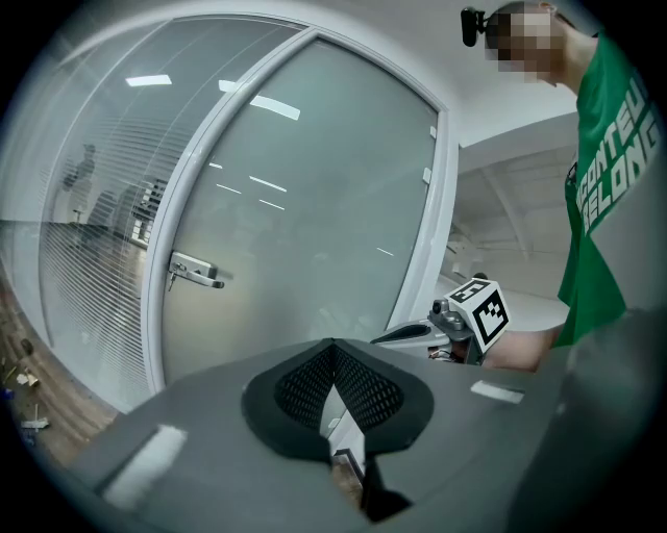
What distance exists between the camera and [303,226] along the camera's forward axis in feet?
1.62

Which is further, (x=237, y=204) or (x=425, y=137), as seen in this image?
(x=425, y=137)

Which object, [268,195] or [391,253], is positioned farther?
[391,253]

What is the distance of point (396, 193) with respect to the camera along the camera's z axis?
591mm

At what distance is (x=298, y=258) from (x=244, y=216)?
0.21 metres

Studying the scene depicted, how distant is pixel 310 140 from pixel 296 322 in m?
0.64

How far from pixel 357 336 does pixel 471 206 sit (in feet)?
12.33

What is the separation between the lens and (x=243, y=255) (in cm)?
44.3

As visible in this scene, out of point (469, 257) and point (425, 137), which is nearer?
point (425, 137)

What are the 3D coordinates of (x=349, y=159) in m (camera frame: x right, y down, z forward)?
(0.057, -0.378, 0.516)

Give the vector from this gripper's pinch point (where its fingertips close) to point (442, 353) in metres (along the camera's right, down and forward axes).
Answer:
(0.129, 0.062, 0.050)

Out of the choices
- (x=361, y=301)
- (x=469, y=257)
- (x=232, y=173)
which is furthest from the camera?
(x=469, y=257)

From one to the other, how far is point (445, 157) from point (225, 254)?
1.08m

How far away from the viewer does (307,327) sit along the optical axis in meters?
0.53

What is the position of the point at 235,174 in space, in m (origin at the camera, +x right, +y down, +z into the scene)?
(-0.309, -0.277, 0.407)

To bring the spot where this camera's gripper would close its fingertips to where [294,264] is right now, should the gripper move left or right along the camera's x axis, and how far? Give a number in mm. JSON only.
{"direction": "left", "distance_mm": 135}

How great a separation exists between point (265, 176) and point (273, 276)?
1.048ft

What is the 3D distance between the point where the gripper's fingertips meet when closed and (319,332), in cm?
48.3

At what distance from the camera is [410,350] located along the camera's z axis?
0.549 feet

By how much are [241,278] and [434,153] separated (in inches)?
41.19

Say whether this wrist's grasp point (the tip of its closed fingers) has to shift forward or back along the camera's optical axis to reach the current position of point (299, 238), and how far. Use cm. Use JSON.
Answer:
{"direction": "forward", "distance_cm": 38.3}

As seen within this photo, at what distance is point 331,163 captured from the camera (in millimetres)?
498

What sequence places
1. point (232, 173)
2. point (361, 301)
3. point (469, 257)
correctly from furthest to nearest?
1. point (469, 257)
2. point (361, 301)
3. point (232, 173)

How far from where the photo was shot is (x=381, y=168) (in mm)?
561

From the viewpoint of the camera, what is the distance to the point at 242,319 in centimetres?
45.6

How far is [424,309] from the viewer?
2.104 feet

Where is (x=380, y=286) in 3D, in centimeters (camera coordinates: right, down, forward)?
(18.6, 9.6, 60.6)
